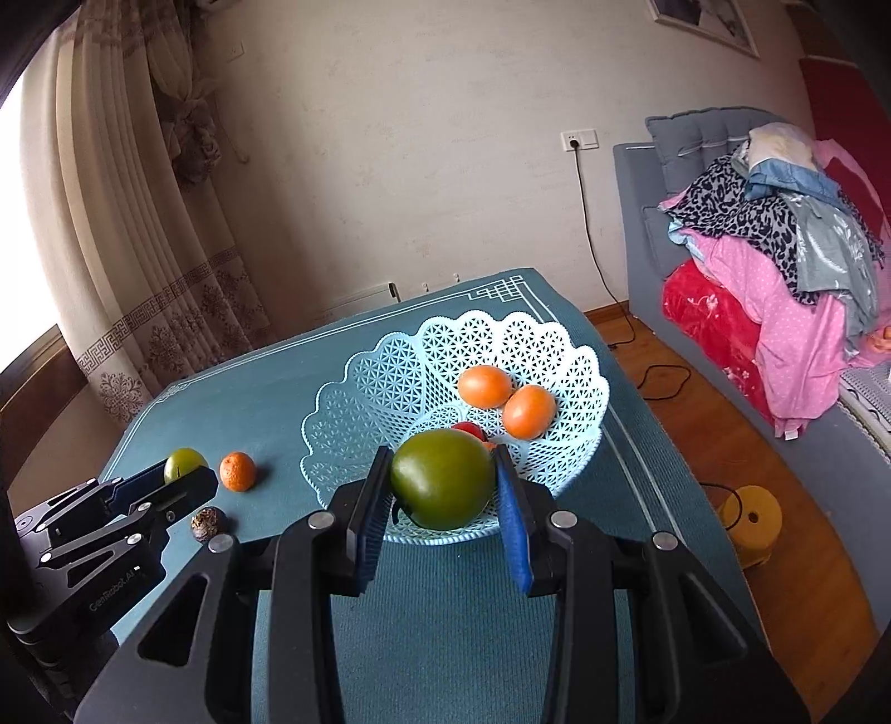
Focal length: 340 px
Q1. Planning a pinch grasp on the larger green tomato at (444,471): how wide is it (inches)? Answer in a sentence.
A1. For the larger green tomato at (444,471), the width is 1.3 in.

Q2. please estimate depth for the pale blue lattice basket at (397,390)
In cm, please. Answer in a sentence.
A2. Seen from the camera, the pale blue lattice basket at (397,390) lies at a depth of 31.2 cm.

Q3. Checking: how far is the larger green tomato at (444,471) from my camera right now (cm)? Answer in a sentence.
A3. Measured from the camera, the larger green tomato at (444,471) is 10.1 cm away.

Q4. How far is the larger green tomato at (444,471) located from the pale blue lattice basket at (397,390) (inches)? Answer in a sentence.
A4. Measured in 3D, the distance from the larger green tomato at (444,471) to the pale blue lattice basket at (397,390) is 8.5 in.

